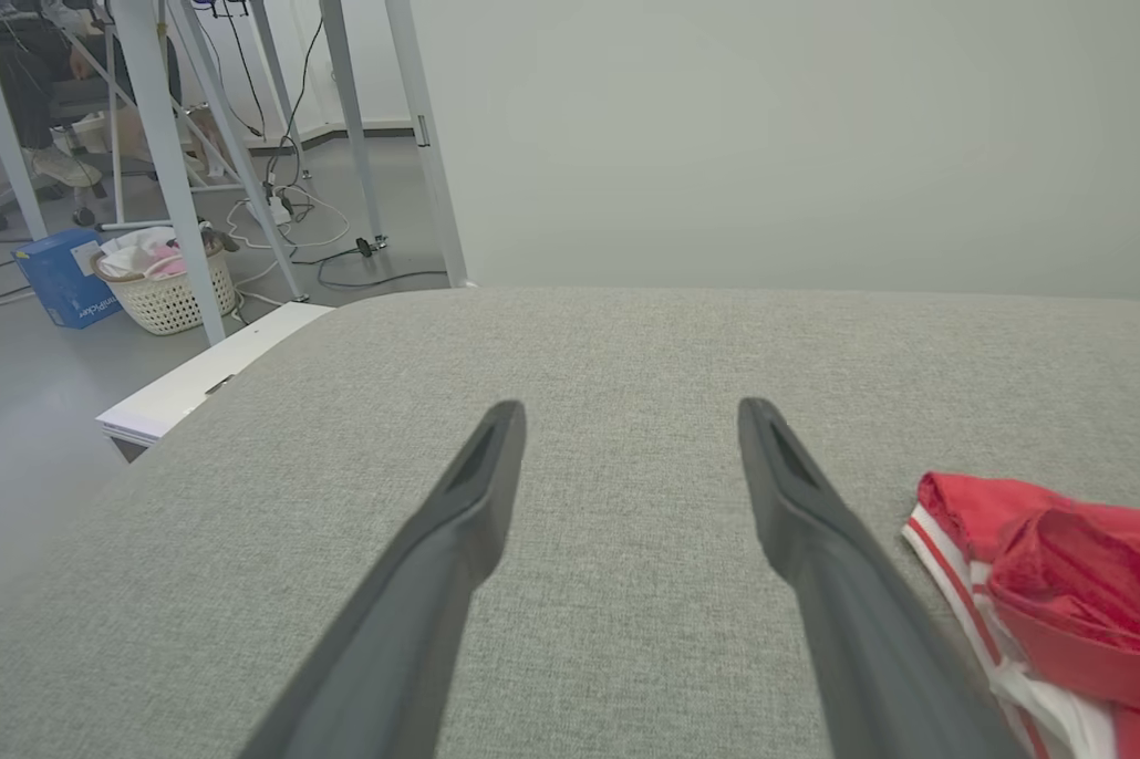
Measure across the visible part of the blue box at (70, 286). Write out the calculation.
Real size: about 22.7 cm
Edge pixels: (52, 236), (86, 326)
Apparent size = sqrt((86 - 52)^2 + (326 - 236)^2) = 96 px
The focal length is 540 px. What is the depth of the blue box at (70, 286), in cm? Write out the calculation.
Depth = focal length * real size / apparent size = 540 * 22.7 / 96 = 127.7 cm
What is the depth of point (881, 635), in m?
0.062
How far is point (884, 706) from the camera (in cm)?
5.6
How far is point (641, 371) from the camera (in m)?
0.334
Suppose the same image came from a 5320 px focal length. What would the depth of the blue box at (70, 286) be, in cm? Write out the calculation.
Depth = focal length * real size / apparent size = 5320 * 22.7 / 96 = 1258.0 cm
